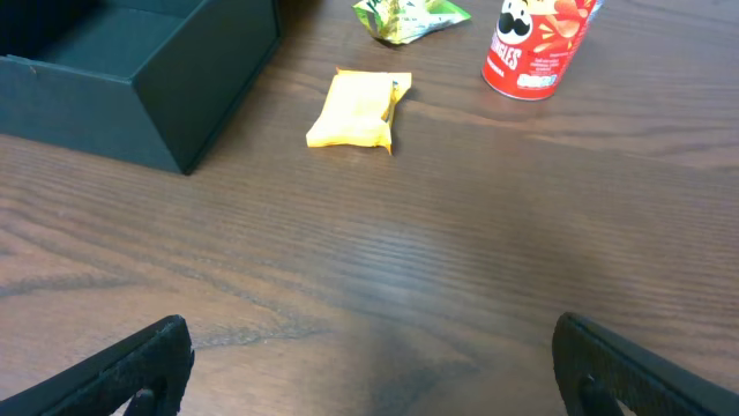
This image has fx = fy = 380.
What horizontal-and-vertical displacement aligns the gripper with the can? Report lengths in centimeters. Return JSON. Positive means right and up.
Answer:
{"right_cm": 12.6, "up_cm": 7.7}
whats the distance gripper tips -> the yellow Apollo cake packet located at 365,93
Report lengths in centimeters. Return JSON.
Answer:
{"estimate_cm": 21.9}
Left of the end effector or right of it, where's the box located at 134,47? Return JSON.
Answer:
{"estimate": "left"}
How far forward, along the gripper's axis, is the green packet located at 398,21 from the tips of the jaws? Report lengths in centimeters. Return JSON.
Answer:
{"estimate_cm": 31.1}
Suppose you drive the end effector forward by 12 centimeters. Would you still come up short of the box? Return JSON.
Answer:
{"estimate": true}
Tell me the horizontal and vertical moves to align the end effector with the green packet located at 398,21. Report lengths in centimeters. Return JSON. Count right and up as positive.
Answer:
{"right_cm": 2.8, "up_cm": 8.3}
Vertical misalignment, gripper frame, to the box: how much and which way? Report lengths in centimeters. Return JSON. Use signs: + is up.
Answer:
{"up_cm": 6.2}
40 centimeters forward along the gripper axis — would that still leave it short of the can? Return JSON.
Answer:
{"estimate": false}
